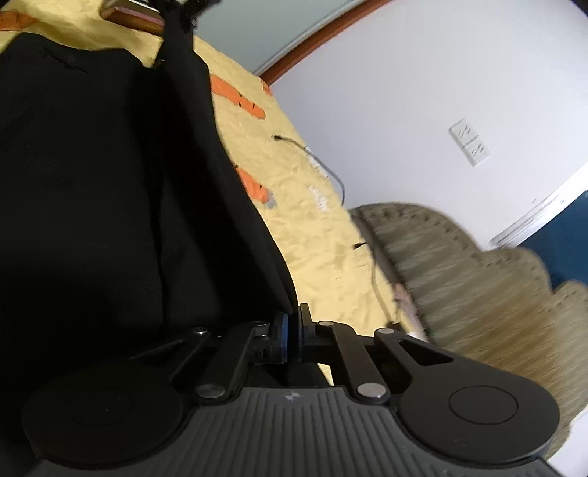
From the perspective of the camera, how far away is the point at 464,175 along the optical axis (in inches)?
35.28

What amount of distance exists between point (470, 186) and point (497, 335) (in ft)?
1.98

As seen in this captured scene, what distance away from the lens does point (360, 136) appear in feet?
3.44

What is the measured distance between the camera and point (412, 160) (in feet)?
3.19

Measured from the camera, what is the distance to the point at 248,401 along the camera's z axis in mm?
54

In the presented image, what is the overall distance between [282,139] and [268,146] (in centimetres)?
11.8

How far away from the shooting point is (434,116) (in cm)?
90.9

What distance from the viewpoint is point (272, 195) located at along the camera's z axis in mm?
391

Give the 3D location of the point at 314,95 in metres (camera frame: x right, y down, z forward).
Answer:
(0.087, -0.690, 1.101)

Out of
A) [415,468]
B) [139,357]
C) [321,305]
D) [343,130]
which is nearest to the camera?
[415,468]

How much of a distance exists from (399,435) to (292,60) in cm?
137.6

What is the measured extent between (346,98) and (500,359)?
1292 millimetres

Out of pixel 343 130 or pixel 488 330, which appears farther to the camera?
pixel 343 130

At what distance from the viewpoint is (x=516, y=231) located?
834mm

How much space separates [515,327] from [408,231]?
0.61 metres

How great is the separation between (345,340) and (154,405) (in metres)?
0.06

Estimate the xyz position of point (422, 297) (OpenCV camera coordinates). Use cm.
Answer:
(49.3, 18.5, 97.3)

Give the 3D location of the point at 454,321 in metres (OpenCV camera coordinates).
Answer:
(0.625, 0.284, 0.924)

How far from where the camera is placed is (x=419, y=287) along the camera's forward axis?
3.201 feet

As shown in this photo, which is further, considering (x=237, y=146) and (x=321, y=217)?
(x=321, y=217)

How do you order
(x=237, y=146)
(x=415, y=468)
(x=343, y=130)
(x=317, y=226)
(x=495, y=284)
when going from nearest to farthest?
(x=415, y=468), (x=237, y=146), (x=317, y=226), (x=495, y=284), (x=343, y=130)

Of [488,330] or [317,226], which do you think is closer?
[317,226]

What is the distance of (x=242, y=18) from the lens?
0.77 m
